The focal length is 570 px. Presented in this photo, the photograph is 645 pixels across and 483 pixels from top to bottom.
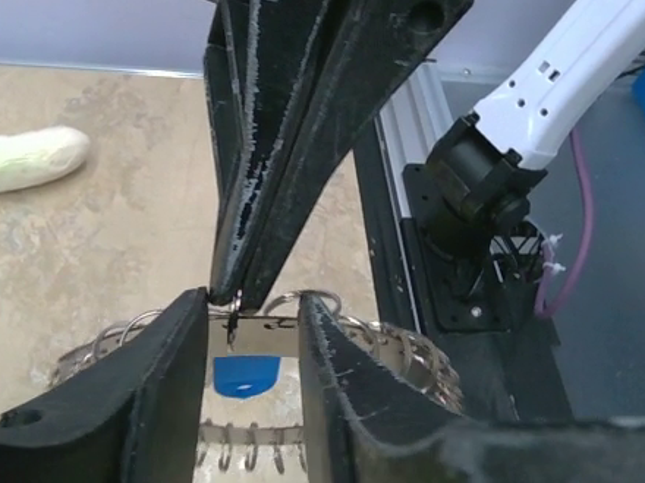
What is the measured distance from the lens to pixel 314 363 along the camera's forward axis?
0.330ft

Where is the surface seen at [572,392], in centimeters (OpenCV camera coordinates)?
(21.4, 13.0, 51.1)

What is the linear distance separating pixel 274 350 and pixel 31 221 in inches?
17.33

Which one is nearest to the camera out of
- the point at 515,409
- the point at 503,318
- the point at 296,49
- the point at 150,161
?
the point at 296,49

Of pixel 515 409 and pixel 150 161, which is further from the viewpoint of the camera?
pixel 150 161

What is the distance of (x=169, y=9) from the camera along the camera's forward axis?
661 mm

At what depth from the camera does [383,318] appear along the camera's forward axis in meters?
0.530

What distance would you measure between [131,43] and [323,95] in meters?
0.662

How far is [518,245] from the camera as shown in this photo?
594 mm

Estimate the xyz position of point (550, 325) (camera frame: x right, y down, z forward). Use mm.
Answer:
(210, 77, 548)

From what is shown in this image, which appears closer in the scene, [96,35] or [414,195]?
[414,195]

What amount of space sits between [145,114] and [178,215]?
0.490 ft

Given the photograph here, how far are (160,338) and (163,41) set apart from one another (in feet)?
2.204

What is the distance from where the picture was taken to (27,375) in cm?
44.2

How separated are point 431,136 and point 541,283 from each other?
0.715 feet

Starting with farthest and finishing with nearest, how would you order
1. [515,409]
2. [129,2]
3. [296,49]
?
[129,2] > [515,409] > [296,49]

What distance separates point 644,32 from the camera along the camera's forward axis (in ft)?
1.287

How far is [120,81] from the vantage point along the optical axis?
0.654 m

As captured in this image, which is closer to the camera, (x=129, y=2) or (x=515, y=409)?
(x=515, y=409)

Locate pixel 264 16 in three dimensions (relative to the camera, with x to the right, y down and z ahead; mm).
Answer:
(-11, -45, 111)

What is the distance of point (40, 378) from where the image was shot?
443 millimetres

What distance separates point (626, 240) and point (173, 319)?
2.038ft

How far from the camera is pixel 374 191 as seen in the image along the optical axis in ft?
2.041
